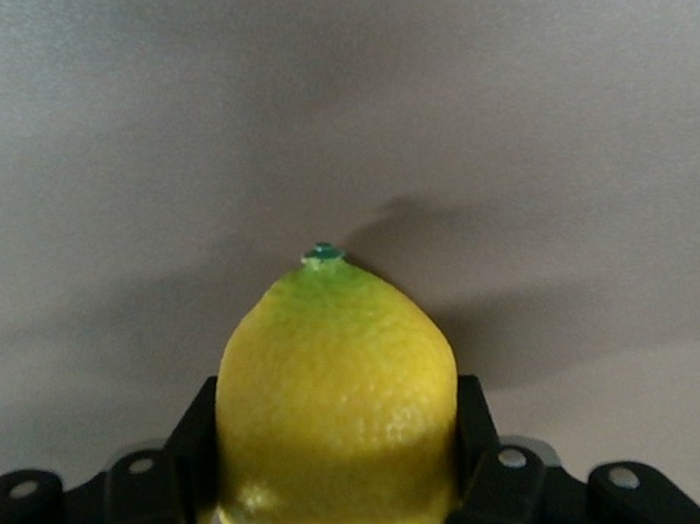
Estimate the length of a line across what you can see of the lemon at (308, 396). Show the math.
Real span ≈ 5.3 cm
Opposite edges: (216, 396), (455, 396)
Span in the image = 455 - 216 = 239 px
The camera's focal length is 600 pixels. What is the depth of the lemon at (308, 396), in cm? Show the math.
Distance = focal length · real span / span in the image = 600 · 5.3 / 239 = 13.3 cm
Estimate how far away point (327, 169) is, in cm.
14.8
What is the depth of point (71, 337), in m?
0.17
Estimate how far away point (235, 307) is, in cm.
16.5
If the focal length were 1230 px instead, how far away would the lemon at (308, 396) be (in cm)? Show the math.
Distance = focal length · real span / span in the image = 1230 · 5.3 / 239 = 27.3 cm
